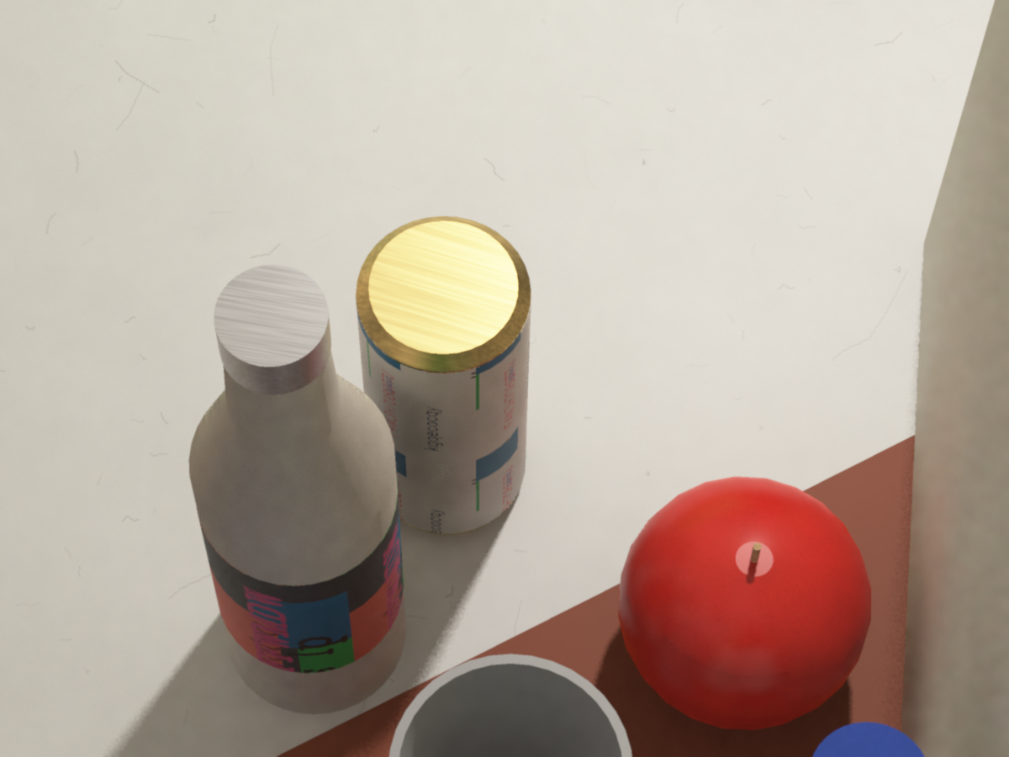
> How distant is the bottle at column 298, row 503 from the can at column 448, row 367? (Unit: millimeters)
My estimate is 75 mm.
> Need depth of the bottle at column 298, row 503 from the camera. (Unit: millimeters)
809 mm, roughly.
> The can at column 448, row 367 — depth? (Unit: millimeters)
About 858 mm from the camera.
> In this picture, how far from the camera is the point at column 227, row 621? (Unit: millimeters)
The point at column 227, row 621 sits about 908 mm away.
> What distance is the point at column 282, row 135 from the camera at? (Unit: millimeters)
1043 mm.
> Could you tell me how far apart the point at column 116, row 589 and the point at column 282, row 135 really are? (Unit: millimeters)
They're about 183 mm apart.
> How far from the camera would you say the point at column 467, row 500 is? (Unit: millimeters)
948 mm.
